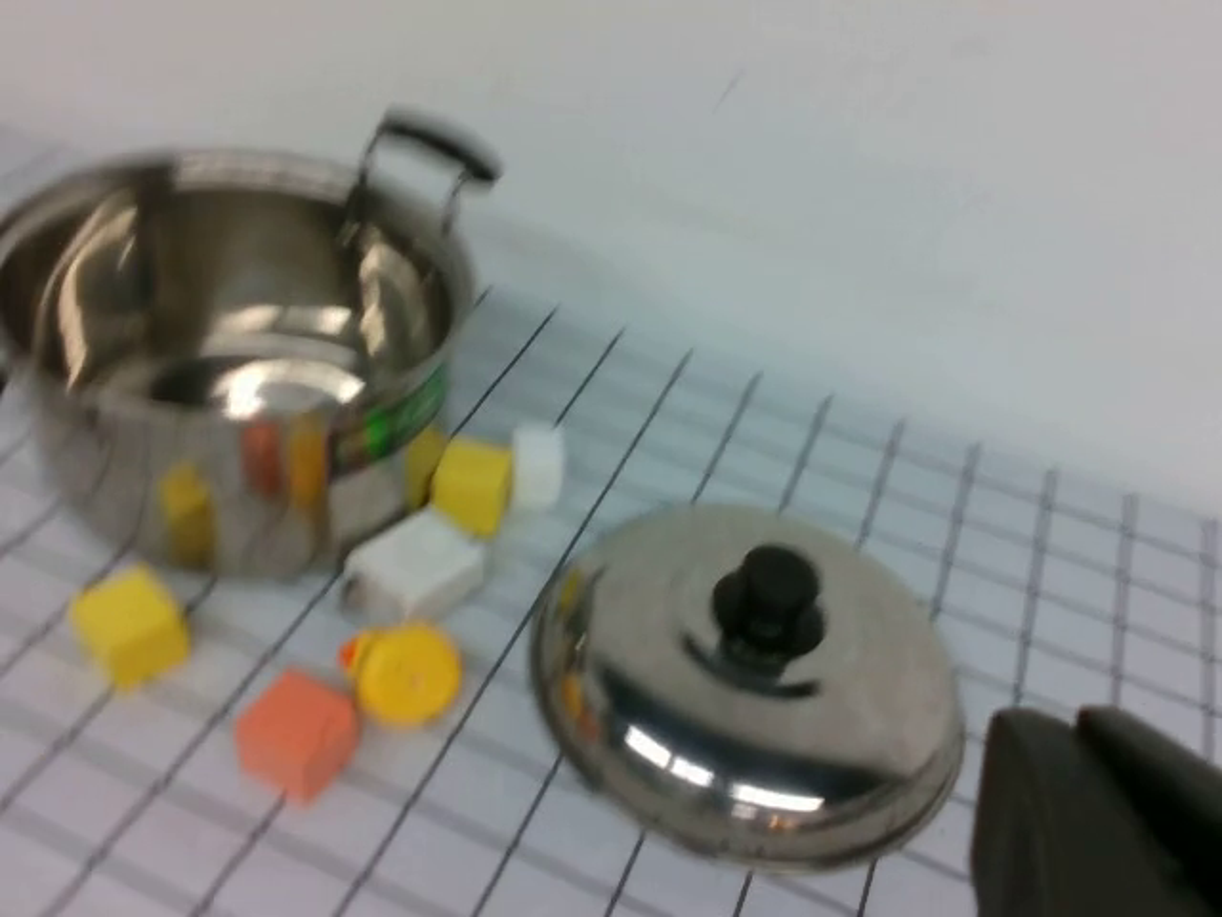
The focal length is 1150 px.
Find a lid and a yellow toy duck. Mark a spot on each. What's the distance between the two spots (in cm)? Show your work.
Lid: at (745, 679), depth ≈ 51.8 cm
Yellow toy duck: at (405, 669), depth ≈ 51.3 cm
Offset across the image ≈ 15.1 cm
Depth offset = 51.8 - 51.3 = 0.5 cm
Total distance = √(offset across the image² + depth offset²) = √(15.1² + 0.5²) = 15.1 cm
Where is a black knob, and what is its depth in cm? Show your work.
Position in the image: (766, 606)
Edge pixels: (762, 547), (773, 663)
Apparent span = √((773 - 762)² + (663 - 547)²) = 117 px
Actual span ≈ 5.3 cm
Depth = focal length · actual span / apparent span = 1150 · 5.3 / 117 = 52.1 cm
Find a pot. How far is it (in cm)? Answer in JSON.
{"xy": [231, 323], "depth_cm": 67.6}
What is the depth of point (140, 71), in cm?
77.1
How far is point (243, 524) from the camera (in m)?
0.535
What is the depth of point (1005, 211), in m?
0.659
